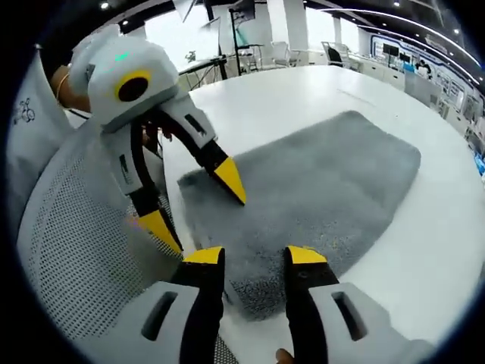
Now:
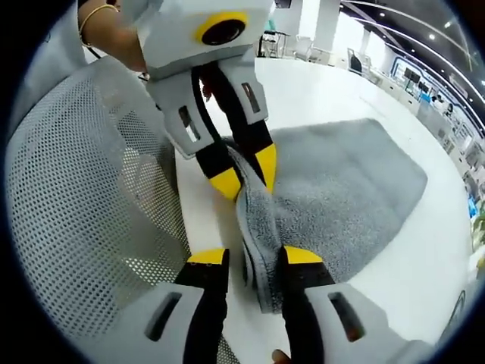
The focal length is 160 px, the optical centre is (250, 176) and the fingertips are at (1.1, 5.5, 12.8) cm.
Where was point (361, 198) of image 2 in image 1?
[341, 197]
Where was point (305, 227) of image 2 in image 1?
[280, 238]
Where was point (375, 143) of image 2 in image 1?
[354, 136]
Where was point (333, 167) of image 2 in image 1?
[310, 174]
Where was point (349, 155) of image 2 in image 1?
[327, 157]
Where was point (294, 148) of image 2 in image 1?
[267, 163]
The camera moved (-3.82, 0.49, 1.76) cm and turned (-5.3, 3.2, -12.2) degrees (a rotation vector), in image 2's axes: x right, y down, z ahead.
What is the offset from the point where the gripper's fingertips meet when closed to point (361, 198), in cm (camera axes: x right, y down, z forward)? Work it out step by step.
In image 1: (341, 197)
Lens distortion: too large to triangulate
Estimated depth ≈ 15.0 cm
Right of the camera ≈ 12.6 cm
Down from the camera ≈ 2.5 cm
From the fingertips = (right, down, depth) - fingertips = (12.6, 2.5, 15.0) - (1.1, 5.5, 12.8) = (11.5, -3.0, 2.2) cm
Between the fingers? no
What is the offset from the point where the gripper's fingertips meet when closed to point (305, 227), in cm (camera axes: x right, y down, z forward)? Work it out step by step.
In image 1: (280, 238)
Lens distortion: small
Corrected for the turn = (280, 238) rotated by (5.3, -3.2, 12.2) degrees = (258, 225)
Parallax in x = 258 - 305 = -47 px
Pixels from centre = 258 - 250 = 8 px
Depth = (focal length · move right - pixels from centre · move ahead) / parallax = (160 · (-3.82) - 8 · 1.76) / (-47) = (-611.2 - 14.08) / (-47) = -625.28 / (-47) = 13.3 cm
Right of the camera ≈ 4.9 cm
Down from the camera ≈ 4.6 cm
From the fingertips = (right, down, depth) - fingertips = (4.9, 4.6, 13.3) - (1.1, 5.5, 12.8) = (3.8, -0.9, 0.5) cm
Between the fingers? maybe
